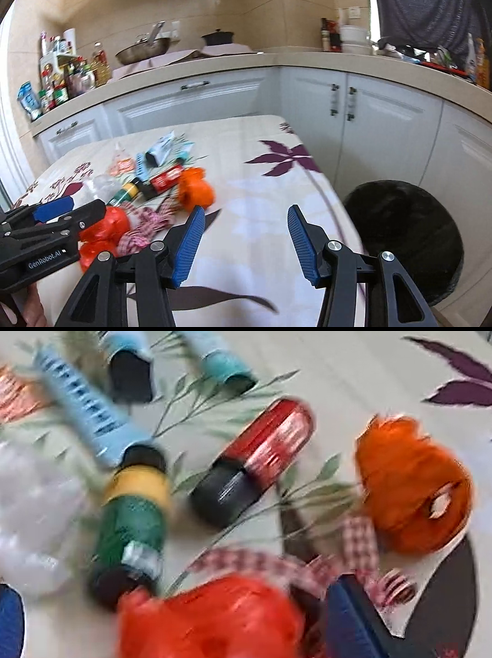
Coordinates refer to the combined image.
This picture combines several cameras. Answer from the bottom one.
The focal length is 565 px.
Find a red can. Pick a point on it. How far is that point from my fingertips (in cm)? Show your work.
Where the fingertips would meet: pixel (170, 597), depth ≈ 13.1 cm
Red can: pixel (257, 451), depth ≈ 21.6 cm
Ahead = object depth − fingertip depth = 21.6 − 13.1 = 8.5 cm
Right of the fingertips ≈ 3.3 cm
Down from the fingertips ≈ -3.5 cm
Straight-line distance = √(ahead² + right² + down²) = √(8.5² + 3.3² + (-3.5)²) = 9.8 cm
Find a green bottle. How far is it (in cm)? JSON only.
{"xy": [133, 534], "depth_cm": 18.0}
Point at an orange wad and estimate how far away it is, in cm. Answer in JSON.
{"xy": [418, 487], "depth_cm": 18.8}
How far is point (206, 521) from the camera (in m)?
0.210
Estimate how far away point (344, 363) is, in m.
0.318
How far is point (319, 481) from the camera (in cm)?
23.6
